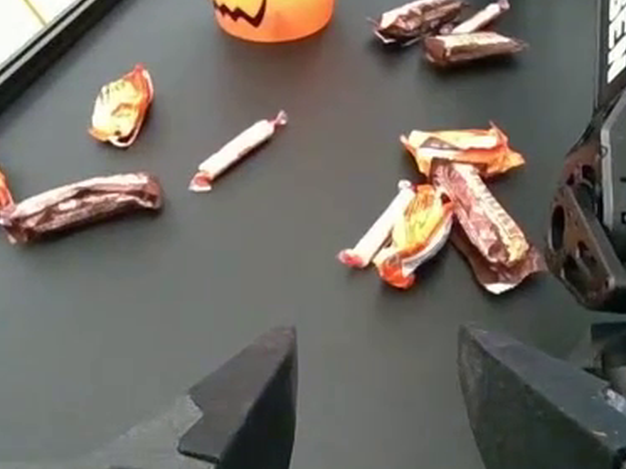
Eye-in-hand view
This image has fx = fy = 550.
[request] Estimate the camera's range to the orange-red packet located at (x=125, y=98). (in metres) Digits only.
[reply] 0.410
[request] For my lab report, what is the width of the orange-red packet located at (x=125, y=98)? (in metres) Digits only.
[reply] 0.037
